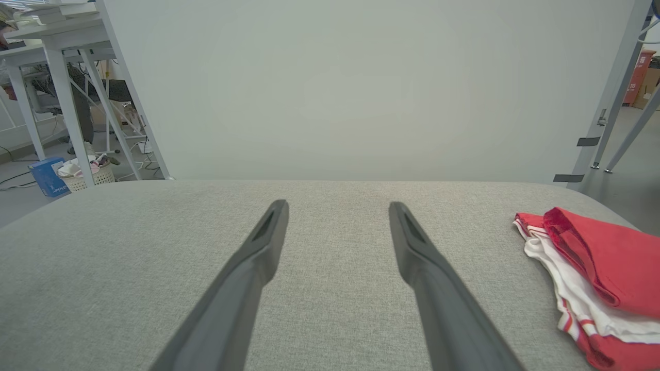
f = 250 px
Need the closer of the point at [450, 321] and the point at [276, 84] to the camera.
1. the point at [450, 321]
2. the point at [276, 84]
1. the point at [450, 321]
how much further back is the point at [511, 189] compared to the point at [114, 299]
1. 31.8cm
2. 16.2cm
2. 16.2cm
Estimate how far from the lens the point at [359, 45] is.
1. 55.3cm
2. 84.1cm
1. 55.3cm
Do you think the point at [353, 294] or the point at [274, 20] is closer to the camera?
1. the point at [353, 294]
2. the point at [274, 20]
1. the point at [353, 294]
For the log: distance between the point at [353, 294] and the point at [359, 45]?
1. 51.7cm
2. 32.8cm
1. 51.7cm
